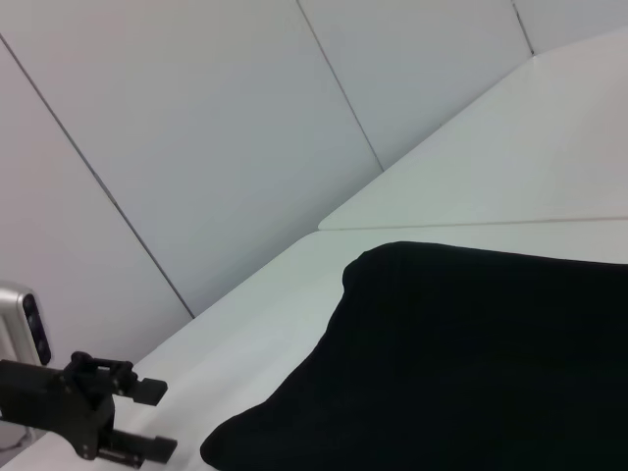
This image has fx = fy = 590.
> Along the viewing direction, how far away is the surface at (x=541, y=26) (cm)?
107.7 cm
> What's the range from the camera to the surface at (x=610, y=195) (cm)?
51.5 cm
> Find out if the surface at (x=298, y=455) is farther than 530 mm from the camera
Nope
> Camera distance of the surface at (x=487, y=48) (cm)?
107.5 cm
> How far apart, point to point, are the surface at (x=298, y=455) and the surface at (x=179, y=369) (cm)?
30.1 cm
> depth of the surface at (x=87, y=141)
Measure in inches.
30.6 in
